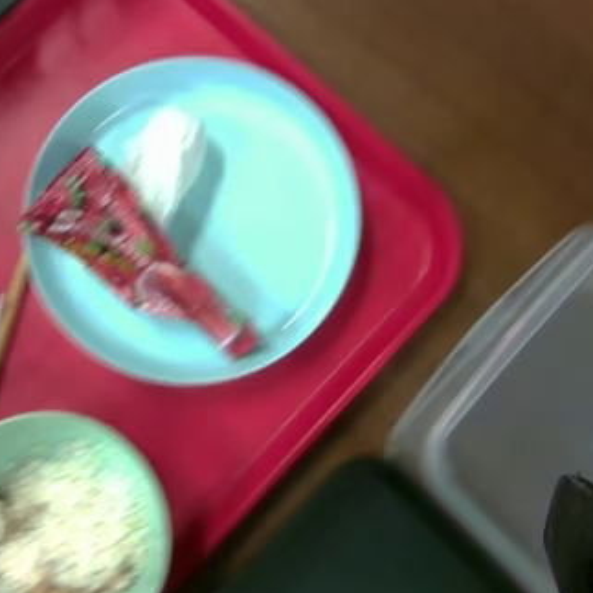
Suppose the left side of the image were blacked out. Would the part of the pale mint-green bowl @ 28,436 be hidden?
Answer: yes
After a vertical flip of this frame, where would the pale mint-green bowl @ 28,436 appear: left or right?
Answer: left
